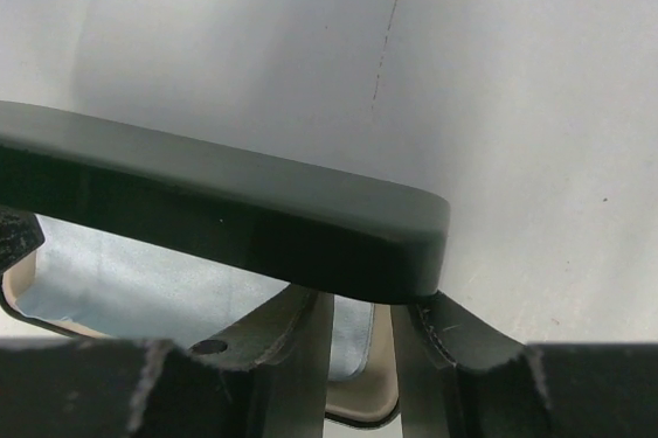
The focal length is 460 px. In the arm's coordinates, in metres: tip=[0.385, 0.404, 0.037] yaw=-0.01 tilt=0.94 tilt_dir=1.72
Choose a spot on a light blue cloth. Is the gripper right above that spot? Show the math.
Light blue cloth: pixel (123, 287)
Where the gripper would land: (360, 264)
Offset right in the picture: about -0.102 m
Offset up in the picture: about -0.012 m
Picture right, in the arm's axes = (cos(yaw), sin(yaw)) = (cos(-0.01), sin(-0.01)) = (1.000, -0.010)
Picture up, in the arm's axes = (-sin(yaw), cos(yaw)) = (0.010, 1.000)
Move = offset right * picture right + offset up * picture up = -0.102 * (1.000, -0.010) + (-0.012) * (0.010, 1.000) = (-0.102, -0.011) m
New position = tip + move = (0.385, 0.404) + (-0.102, -0.011) = (0.283, 0.393) m
Length of the move = sqrt((-0.102)^2 + (-0.011)^2) = 0.103 m
Lined up (within 0.02 m)? 0.103 >= 0.02, so no
